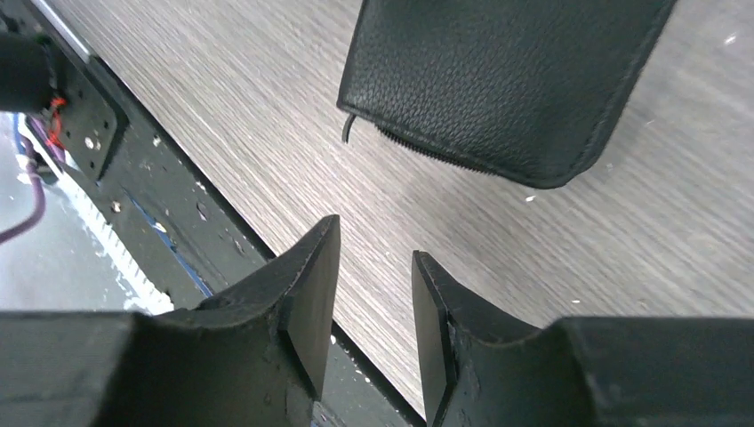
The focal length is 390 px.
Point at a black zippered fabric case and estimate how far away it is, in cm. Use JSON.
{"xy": [491, 82], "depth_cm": 13.9}
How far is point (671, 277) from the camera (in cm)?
15.2
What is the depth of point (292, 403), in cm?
7.5
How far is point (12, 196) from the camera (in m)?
0.400
